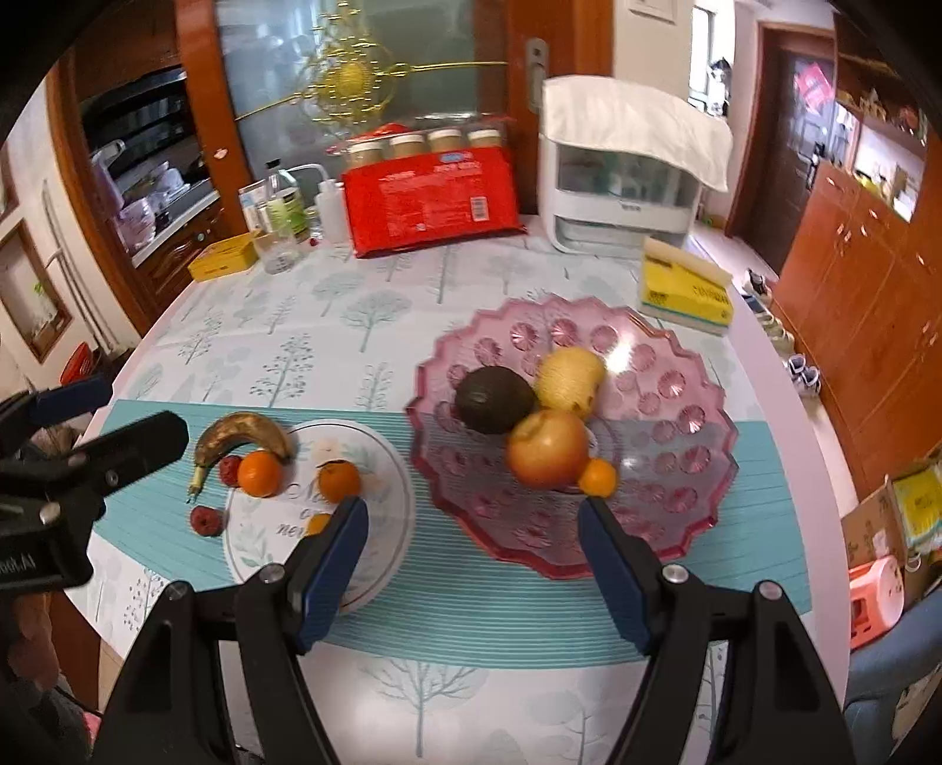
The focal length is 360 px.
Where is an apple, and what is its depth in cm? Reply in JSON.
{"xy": [547, 447], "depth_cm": 25.2}
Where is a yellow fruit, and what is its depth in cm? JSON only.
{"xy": [570, 375], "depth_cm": 29.4}
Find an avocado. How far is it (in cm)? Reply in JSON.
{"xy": [492, 399], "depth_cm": 27.8}
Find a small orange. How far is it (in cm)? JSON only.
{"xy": [259, 468], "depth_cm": 28.9}
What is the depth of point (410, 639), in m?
0.23
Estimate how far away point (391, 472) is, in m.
0.32
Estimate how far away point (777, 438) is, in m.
0.31
